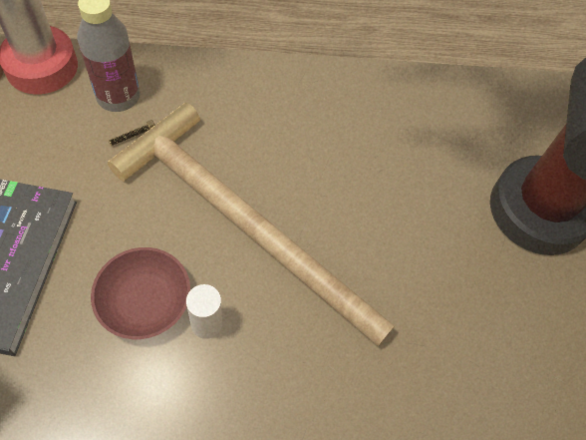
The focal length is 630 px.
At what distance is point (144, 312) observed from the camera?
600 millimetres

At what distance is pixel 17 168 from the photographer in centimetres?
66.8

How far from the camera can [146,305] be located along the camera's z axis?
60.3 cm

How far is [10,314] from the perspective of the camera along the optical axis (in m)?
0.574

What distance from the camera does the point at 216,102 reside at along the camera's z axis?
2.391 feet

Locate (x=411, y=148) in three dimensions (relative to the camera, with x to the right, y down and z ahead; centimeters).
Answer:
(13.6, -8.3, 71.9)

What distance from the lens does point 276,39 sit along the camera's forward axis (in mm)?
1924

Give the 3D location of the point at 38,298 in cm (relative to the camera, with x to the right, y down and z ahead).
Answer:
(-24.5, 7.5, 60.3)

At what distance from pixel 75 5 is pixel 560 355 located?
1.804m

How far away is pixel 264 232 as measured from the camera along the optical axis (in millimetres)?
626

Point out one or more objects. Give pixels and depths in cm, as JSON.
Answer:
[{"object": "bottle", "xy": [107, 54], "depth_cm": 63.0}, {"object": "bowl", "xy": [140, 293], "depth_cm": 60.8}, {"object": "cylinder", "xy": [204, 311], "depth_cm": 54.4}, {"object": "hammer", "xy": [245, 218], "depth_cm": 63.3}]

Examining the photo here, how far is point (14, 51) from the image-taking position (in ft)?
2.229
